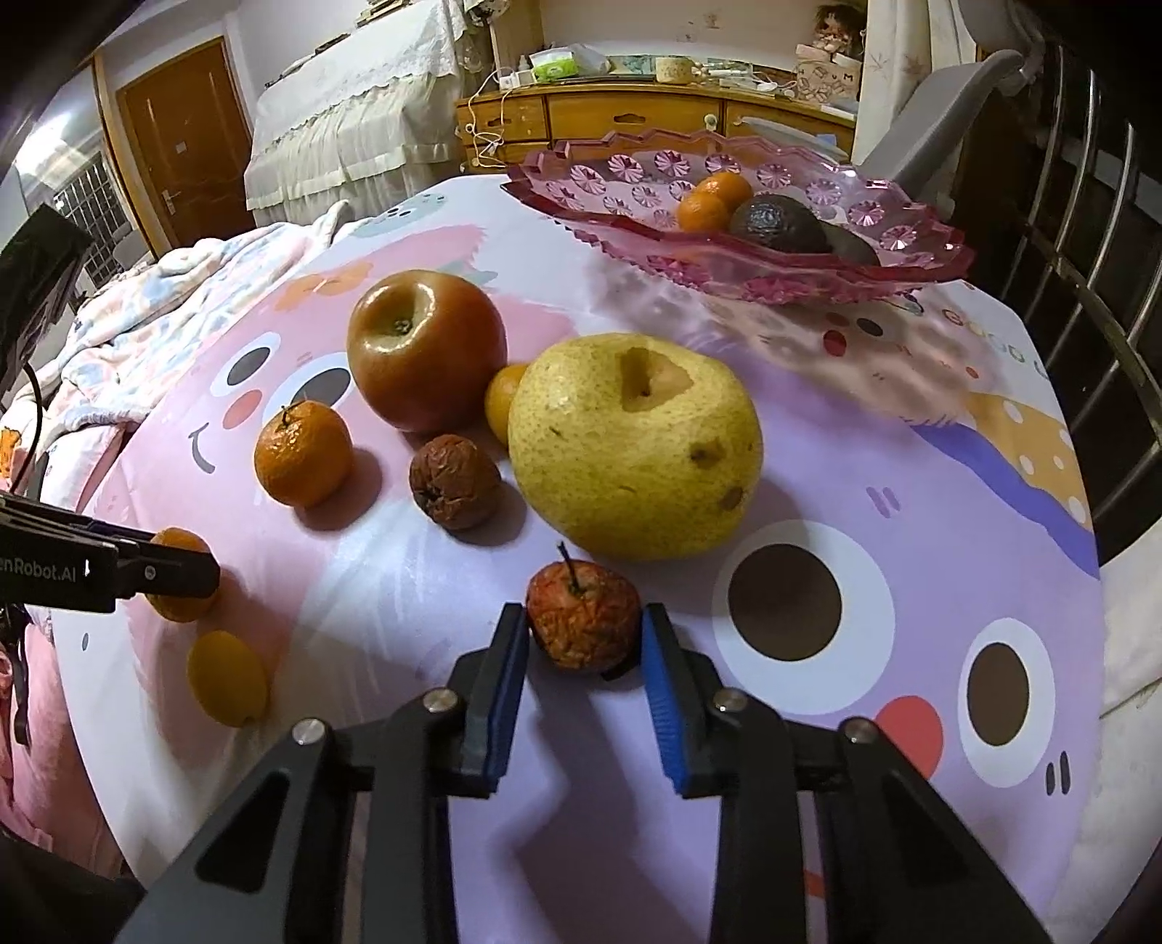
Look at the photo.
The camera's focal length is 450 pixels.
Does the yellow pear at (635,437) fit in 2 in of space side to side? No.
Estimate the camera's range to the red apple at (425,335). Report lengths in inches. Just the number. 5.6
